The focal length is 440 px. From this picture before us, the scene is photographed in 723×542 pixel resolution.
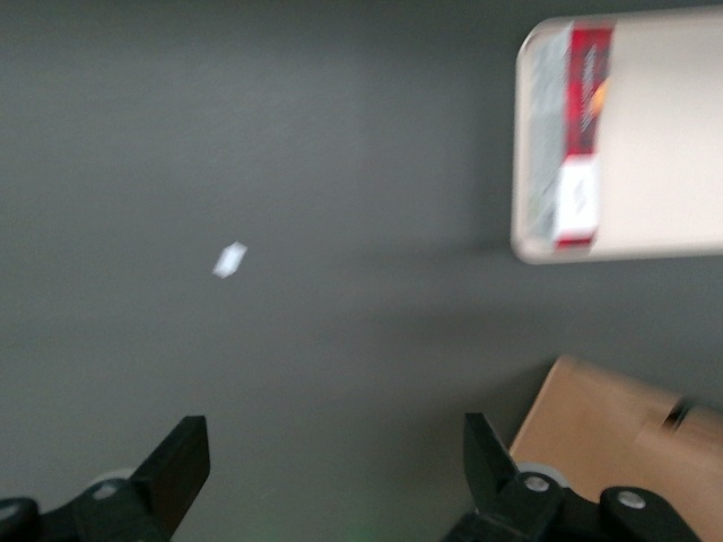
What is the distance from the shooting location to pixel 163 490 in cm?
11.6

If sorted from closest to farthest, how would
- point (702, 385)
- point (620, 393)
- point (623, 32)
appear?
point (623, 32), point (620, 393), point (702, 385)

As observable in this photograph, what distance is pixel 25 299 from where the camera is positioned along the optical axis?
1.831ft

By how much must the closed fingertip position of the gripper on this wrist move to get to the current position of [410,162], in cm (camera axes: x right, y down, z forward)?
(6.7, -18.9, 35.9)

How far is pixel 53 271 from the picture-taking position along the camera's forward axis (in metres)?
0.55

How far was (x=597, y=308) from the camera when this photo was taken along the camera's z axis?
572 mm

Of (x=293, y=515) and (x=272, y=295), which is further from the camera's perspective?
(x=293, y=515)

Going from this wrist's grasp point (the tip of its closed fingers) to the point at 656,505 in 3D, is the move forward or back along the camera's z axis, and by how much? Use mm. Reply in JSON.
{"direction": "back", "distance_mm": 71}

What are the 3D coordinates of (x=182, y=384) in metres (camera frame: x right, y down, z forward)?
(-0.247, 0.146, 0.592)

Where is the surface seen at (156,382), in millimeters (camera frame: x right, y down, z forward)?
(-282, 142, 590)

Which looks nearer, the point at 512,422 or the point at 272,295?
the point at 272,295

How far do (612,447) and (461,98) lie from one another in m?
0.41

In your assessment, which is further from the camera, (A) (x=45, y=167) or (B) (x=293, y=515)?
(B) (x=293, y=515)

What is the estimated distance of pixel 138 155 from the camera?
0.52 m

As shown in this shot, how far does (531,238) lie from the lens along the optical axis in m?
0.54

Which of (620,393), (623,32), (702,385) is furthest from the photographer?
(702,385)

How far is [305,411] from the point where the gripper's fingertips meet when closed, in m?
0.47

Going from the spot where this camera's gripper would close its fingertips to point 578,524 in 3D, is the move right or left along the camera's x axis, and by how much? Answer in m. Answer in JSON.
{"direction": "right", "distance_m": 0.060}

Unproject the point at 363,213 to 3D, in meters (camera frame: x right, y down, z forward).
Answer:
(-0.002, -0.077, 0.537)

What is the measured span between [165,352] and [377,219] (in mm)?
331

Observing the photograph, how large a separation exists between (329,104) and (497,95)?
7.67 inches

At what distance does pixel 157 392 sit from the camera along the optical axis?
23.39 inches

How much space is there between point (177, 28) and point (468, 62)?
0.33 metres

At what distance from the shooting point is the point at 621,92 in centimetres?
50.3

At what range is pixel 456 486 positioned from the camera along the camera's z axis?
25.12 inches

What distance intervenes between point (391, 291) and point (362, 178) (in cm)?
14.6

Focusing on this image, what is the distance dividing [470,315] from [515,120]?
0.804 ft
